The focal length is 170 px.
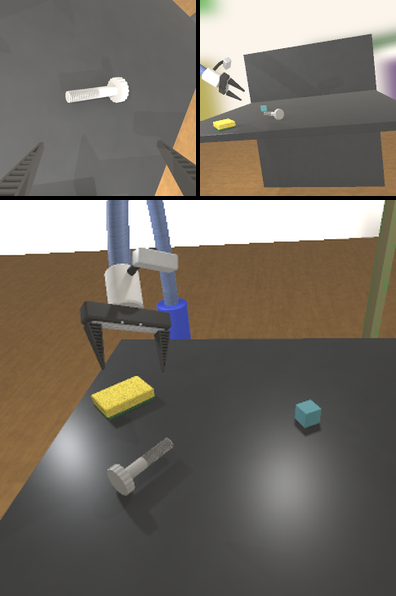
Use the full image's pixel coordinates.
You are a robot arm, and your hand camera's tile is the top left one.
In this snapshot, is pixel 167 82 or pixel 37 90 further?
pixel 167 82

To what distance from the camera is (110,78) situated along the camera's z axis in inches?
14.44

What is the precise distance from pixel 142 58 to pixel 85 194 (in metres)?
0.332

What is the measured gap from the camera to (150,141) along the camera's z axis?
346 millimetres

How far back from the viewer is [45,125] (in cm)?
26.4

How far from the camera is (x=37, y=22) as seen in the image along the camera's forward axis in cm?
33.8

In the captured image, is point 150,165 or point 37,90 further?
point 150,165

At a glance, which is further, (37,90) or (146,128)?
(146,128)

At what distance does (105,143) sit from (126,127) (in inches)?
2.28

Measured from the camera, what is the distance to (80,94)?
27.8 centimetres

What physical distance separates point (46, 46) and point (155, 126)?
10.89 inches

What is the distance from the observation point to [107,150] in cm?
29.6

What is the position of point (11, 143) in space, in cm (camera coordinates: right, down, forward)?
(-12.3, 6.4, 23.3)

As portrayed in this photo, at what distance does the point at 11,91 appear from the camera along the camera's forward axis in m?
0.261

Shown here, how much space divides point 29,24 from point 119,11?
26.5 centimetres

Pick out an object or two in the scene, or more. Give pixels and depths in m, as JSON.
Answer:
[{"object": "bolt", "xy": [113, 90], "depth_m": 0.312}]

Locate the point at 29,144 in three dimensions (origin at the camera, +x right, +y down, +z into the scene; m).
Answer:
(-0.100, 0.068, 0.243)

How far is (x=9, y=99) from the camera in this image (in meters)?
0.255
